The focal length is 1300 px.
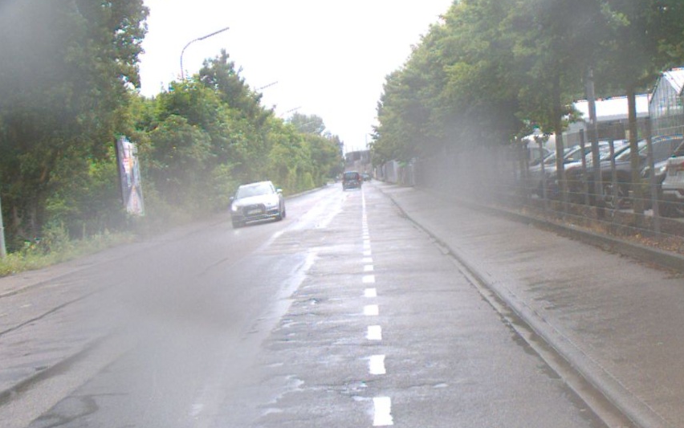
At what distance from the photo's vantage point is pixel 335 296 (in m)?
16.5

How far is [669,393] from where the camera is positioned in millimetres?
8259

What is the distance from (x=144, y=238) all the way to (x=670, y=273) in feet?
113

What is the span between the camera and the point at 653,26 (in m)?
19.6

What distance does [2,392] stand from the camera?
10711 millimetres

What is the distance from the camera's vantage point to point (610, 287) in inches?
569

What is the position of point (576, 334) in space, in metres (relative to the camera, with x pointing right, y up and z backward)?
(2.06, -1.01, -11.28)

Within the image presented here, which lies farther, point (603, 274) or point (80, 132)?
point (80, 132)

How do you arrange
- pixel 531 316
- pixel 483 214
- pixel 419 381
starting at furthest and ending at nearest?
pixel 483 214 > pixel 531 316 > pixel 419 381

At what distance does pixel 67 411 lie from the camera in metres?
9.20

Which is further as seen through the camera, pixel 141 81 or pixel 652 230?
pixel 141 81

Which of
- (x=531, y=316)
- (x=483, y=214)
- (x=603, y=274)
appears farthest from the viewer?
(x=483, y=214)

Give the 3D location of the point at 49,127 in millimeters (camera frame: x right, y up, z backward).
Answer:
(-9999, 2858, -45244)

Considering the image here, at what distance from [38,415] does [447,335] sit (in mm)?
4332

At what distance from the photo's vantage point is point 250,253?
94.6 ft

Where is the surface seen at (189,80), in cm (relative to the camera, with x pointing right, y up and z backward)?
(-769, 646, -6637)

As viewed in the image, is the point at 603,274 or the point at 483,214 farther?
the point at 483,214

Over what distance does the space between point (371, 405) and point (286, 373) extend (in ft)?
5.41

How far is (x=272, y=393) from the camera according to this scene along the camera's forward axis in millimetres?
9251

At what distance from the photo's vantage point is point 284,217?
1912 inches

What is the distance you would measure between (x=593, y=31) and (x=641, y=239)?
3.85 metres

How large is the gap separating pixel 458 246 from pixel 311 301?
348 inches

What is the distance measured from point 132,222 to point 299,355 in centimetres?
3563
